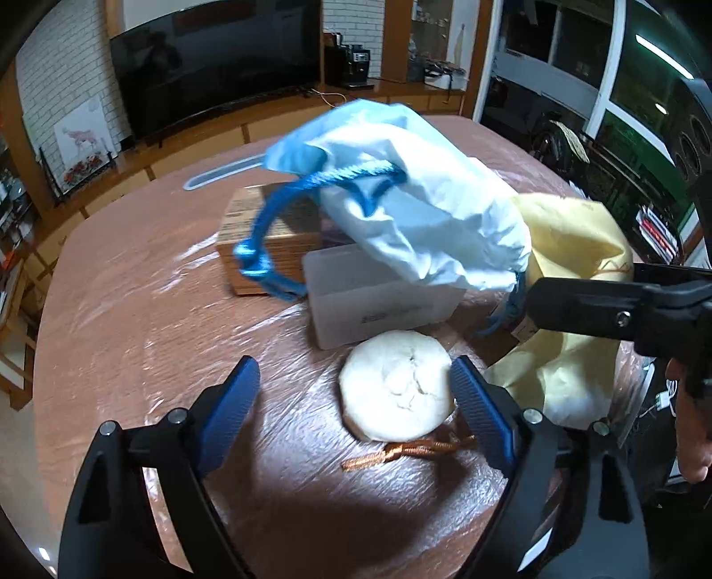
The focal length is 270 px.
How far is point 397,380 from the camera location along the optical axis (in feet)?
0.366

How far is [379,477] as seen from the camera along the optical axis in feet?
0.345

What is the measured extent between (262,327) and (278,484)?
0.086 m

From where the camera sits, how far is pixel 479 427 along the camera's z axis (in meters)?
0.078

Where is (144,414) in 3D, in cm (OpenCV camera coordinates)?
(-12.0, 7.1, 11.1)

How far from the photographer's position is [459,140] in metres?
0.319

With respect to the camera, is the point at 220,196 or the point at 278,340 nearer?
the point at 278,340

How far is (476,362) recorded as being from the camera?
0.140m

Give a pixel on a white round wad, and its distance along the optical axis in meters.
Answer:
[396, 392], 0.109 meters

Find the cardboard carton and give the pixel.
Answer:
(272, 241)

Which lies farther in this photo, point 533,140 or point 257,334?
point 533,140

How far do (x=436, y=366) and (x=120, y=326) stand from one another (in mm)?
206

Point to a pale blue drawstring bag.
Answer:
(414,201)

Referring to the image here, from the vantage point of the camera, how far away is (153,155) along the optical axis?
99.5 centimetres

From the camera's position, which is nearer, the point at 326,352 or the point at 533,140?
the point at 326,352

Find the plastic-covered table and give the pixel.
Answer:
[134,339]

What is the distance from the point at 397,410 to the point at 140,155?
1.681 metres

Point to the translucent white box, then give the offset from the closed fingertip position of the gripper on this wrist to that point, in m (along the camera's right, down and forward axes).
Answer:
[378, 303], offset (0.012, -0.029, -0.008)

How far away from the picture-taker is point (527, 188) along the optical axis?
259 millimetres

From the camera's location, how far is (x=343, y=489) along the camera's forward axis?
0.101 meters

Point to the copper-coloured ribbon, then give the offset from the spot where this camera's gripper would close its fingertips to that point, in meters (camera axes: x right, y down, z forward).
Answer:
(410, 452), offset (0.027, 0.042, -0.019)

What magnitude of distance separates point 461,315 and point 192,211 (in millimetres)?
240

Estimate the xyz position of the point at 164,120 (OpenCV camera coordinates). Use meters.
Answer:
(-1.004, -0.914, 0.982)
